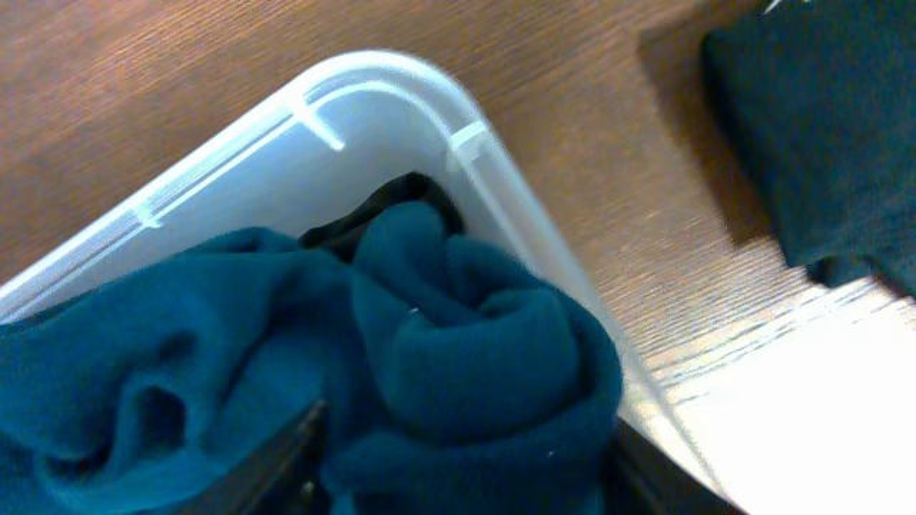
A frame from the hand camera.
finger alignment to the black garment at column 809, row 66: Right: 15 cm, up: 6 cm.
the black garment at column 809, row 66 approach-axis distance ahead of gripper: 14 cm.
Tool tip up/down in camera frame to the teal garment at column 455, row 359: Up.
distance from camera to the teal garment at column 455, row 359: 7 cm.
